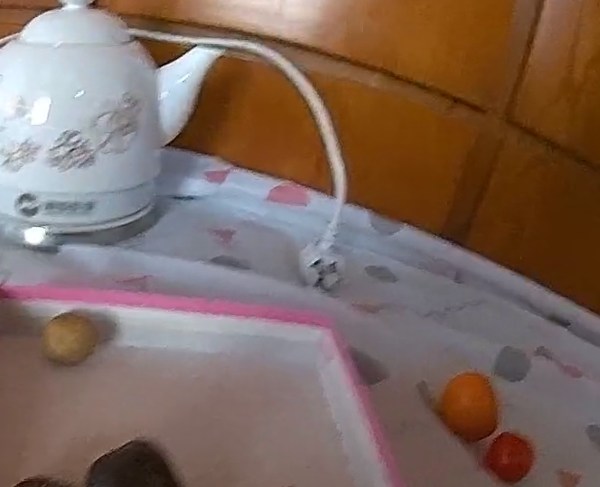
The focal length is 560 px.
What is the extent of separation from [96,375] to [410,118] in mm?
374

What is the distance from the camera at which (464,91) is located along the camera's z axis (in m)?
0.492

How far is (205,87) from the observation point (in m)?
0.506

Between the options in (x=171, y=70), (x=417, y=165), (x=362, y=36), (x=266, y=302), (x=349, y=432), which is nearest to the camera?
(x=349, y=432)

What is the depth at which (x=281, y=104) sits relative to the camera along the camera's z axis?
509 mm

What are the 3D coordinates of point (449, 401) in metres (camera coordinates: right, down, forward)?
(0.089, 0.084, 0.305)

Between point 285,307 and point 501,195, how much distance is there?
0.287 meters

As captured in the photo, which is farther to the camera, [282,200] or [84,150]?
[282,200]

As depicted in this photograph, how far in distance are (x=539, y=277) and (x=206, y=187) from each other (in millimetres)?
344

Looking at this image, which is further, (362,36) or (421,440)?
(362,36)

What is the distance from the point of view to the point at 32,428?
0.686 feet

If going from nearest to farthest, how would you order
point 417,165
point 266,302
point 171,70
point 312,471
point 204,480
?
point 204,480 → point 312,471 → point 266,302 → point 171,70 → point 417,165

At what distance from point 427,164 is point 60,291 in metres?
0.366

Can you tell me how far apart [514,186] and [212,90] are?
11.66 inches

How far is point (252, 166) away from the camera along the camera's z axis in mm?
531

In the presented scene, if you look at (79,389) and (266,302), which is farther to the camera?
(266,302)

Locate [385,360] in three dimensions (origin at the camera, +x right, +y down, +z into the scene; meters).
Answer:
(0.055, 0.070, 0.342)

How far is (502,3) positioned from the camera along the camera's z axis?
456 millimetres

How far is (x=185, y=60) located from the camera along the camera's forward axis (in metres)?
0.403

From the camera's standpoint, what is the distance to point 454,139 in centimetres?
51.0

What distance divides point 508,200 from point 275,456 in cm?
38.6

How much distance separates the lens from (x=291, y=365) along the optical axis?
1.002 feet

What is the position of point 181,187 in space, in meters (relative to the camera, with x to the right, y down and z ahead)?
(-0.104, -0.052, 0.495)
